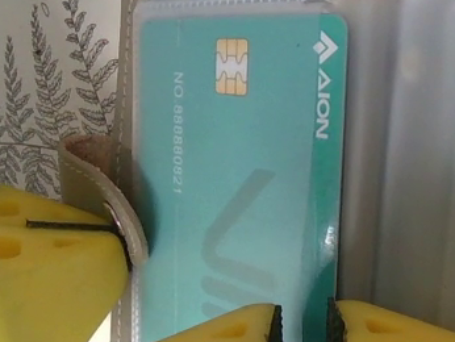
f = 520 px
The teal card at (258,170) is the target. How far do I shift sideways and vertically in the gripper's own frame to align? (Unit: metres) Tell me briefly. You'd move 0.009 metres to the left and 0.022 metres up.
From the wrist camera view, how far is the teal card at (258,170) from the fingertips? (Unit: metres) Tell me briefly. The fingertips are 0.030 metres from the teal card at (258,170).
